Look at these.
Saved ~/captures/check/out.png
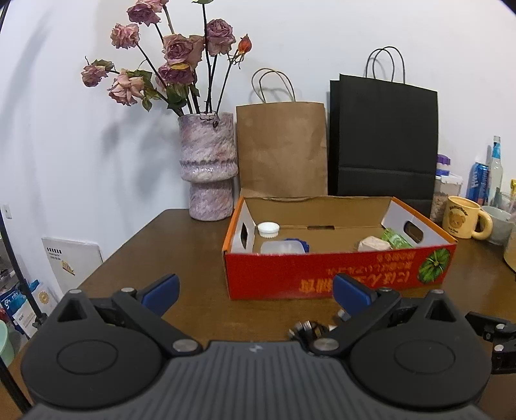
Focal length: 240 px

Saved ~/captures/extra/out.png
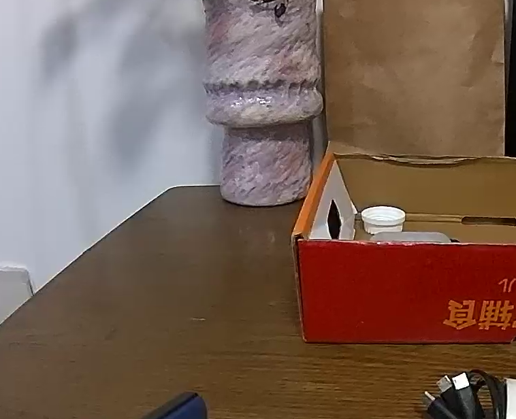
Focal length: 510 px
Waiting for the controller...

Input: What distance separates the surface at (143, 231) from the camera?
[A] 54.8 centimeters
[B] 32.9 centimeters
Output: [A] 54.8 centimeters
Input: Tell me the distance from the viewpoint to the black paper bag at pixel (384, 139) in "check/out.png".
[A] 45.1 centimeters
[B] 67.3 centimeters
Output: [A] 45.1 centimeters
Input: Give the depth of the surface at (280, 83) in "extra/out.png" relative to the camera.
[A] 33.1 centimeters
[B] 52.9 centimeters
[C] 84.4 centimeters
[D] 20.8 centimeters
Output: [B] 52.9 centimeters
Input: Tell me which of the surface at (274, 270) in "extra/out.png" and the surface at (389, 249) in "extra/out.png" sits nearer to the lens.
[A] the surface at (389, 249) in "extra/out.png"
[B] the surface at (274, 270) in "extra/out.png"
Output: [A] the surface at (389, 249) in "extra/out.png"
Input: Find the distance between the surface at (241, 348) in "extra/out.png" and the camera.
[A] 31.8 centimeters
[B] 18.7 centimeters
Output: [A] 31.8 centimeters
